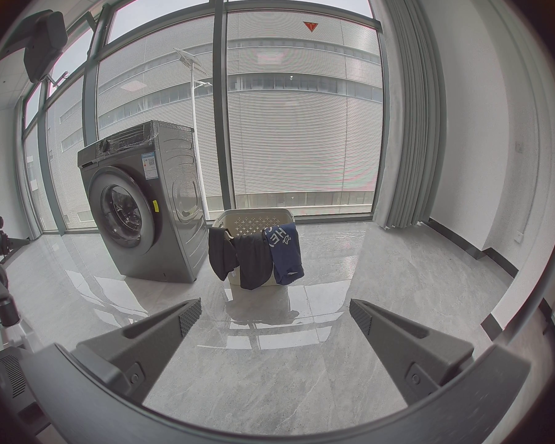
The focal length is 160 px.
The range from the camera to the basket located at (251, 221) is 91.5 centimetres.
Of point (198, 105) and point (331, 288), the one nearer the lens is point (331, 288).
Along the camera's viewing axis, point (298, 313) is 66.9 centimetres out.
